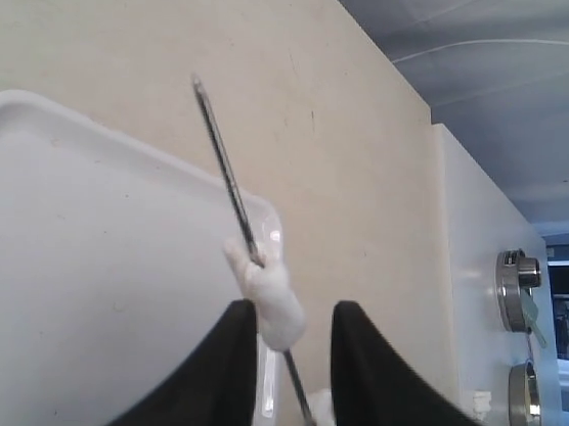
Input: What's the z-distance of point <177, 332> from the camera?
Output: 33.0 cm
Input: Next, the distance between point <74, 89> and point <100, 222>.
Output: 7.8 cm
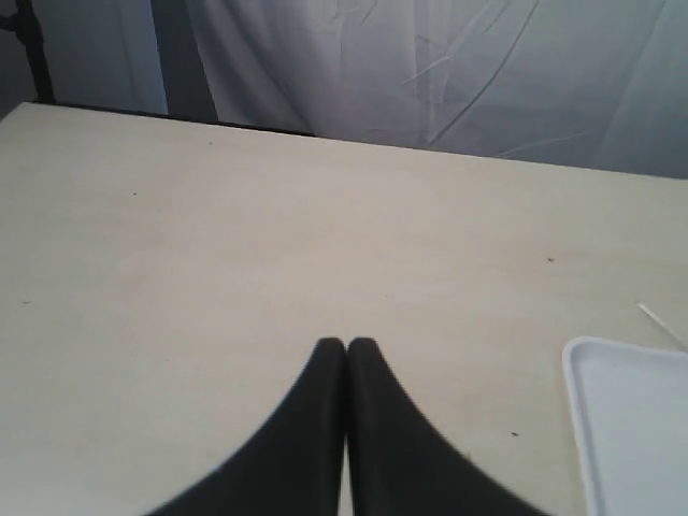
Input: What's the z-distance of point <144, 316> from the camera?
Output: 44.0 cm
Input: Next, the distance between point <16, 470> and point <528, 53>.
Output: 71.3 cm
